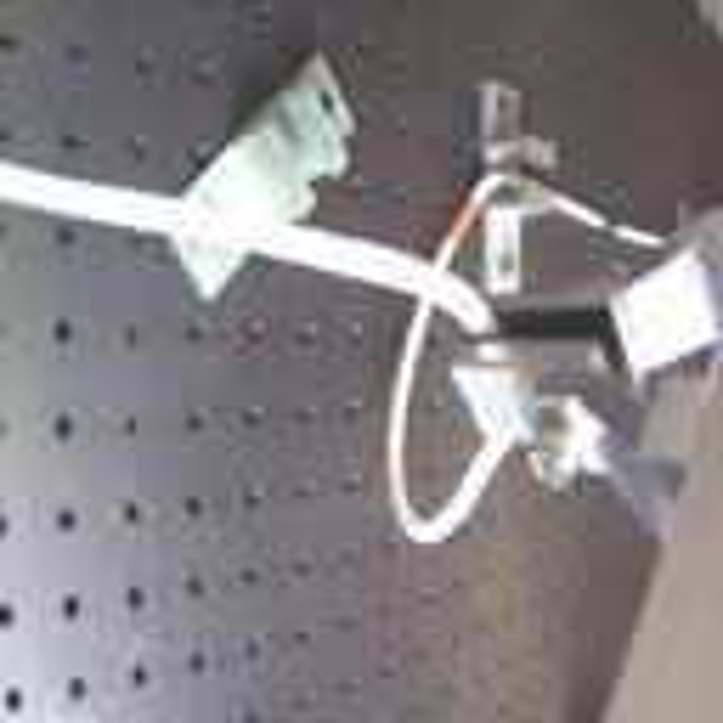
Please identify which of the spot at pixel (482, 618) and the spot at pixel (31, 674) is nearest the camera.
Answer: The spot at pixel (31, 674).
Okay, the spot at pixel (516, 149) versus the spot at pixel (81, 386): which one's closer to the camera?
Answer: The spot at pixel (81, 386).
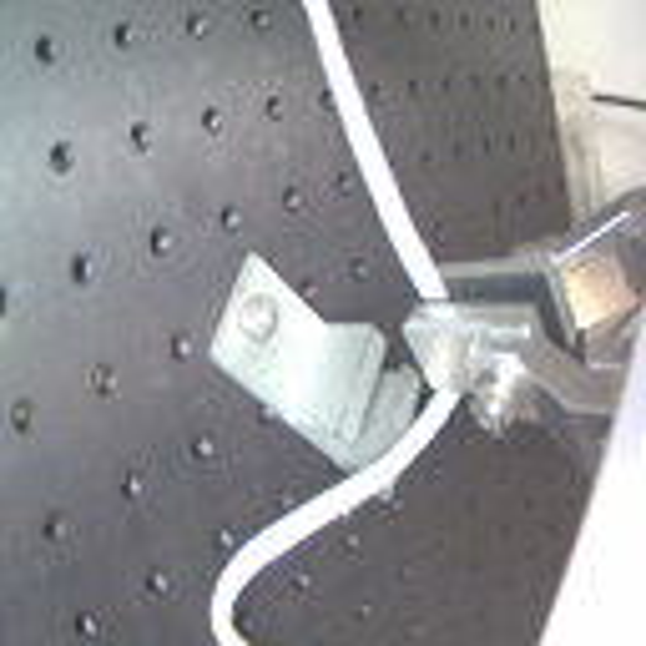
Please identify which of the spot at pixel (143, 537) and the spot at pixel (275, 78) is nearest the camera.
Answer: The spot at pixel (143, 537).
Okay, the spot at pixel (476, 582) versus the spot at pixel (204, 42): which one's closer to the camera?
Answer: The spot at pixel (204, 42).
